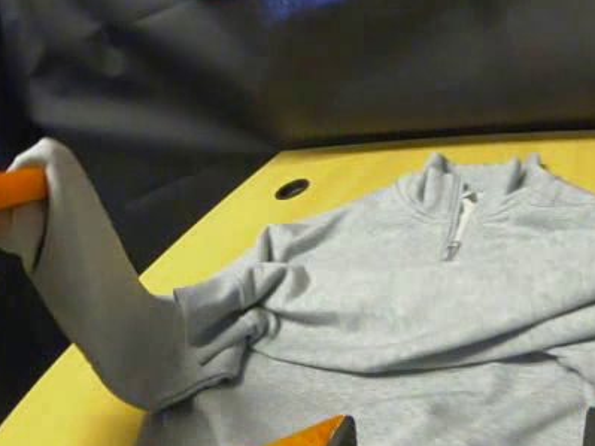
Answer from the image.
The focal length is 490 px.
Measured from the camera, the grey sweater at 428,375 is 0.310m away.
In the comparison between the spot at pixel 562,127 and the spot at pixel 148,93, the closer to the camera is the spot at pixel 562,127.
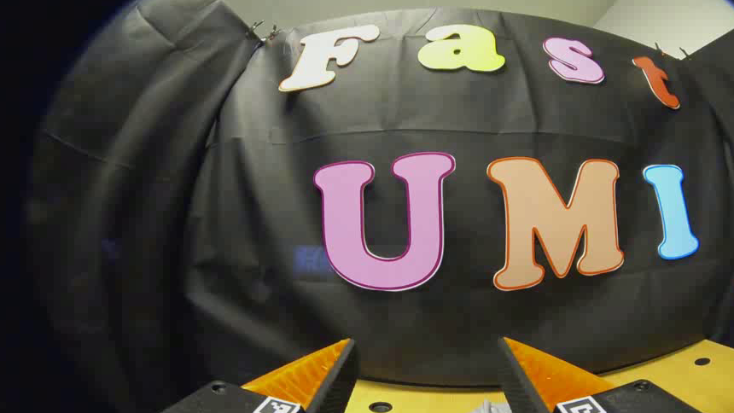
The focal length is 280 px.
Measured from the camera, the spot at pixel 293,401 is 0.074m away.
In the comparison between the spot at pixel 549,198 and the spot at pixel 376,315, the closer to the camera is the spot at pixel 549,198.
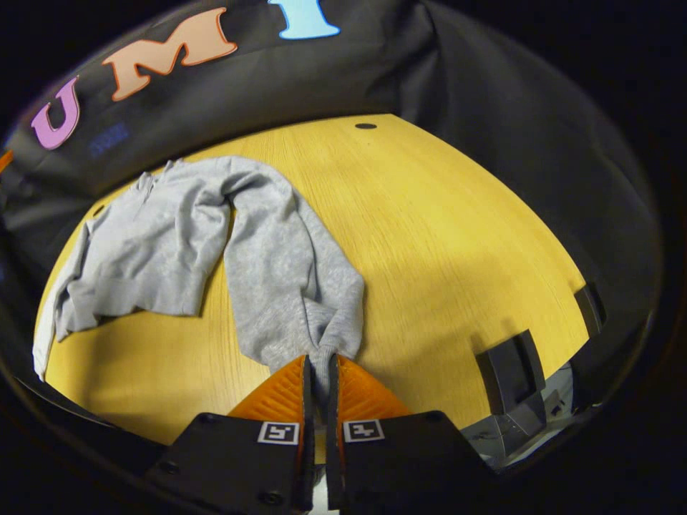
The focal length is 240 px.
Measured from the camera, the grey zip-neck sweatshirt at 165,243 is 0.227m away.
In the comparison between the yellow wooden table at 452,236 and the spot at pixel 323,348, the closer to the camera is the spot at pixel 323,348.
